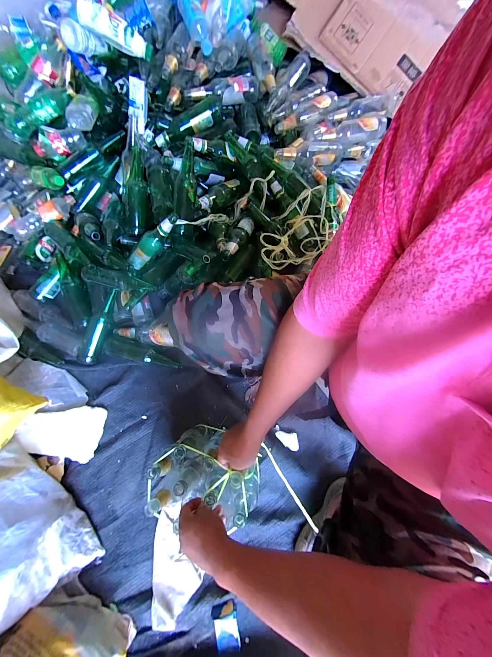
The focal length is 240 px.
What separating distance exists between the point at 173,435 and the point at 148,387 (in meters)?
0.181

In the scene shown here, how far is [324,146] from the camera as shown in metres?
0.838

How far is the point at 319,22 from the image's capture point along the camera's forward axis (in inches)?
33.41

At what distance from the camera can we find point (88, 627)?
0.610 m

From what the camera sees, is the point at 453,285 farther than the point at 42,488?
No

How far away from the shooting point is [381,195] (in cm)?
18.1

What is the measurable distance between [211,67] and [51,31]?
52.6 cm

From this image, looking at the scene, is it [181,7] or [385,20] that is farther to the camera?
[385,20]

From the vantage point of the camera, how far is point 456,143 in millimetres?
135

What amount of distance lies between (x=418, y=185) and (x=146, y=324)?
815mm

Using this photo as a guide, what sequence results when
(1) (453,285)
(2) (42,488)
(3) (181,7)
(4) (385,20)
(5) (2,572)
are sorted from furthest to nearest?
1. (4) (385,20)
2. (3) (181,7)
3. (2) (42,488)
4. (5) (2,572)
5. (1) (453,285)

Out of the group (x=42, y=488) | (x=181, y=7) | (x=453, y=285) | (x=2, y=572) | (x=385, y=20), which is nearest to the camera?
(x=453, y=285)

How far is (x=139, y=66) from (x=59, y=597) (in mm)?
1596

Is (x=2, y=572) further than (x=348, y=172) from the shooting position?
No

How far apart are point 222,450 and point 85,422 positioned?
0.531 meters

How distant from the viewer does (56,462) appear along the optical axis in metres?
0.749

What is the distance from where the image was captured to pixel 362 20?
2.797 ft

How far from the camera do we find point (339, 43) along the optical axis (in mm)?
864

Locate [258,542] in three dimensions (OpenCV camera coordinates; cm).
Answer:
(3.5, 60.9, 69.4)

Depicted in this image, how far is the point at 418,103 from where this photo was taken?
0.154 m

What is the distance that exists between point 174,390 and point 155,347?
16.1 centimetres

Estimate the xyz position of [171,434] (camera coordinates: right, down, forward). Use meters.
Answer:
(-0.244, 0.342, 0.791)

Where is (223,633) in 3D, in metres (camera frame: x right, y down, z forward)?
(-0.061, 0.813, 0.651)
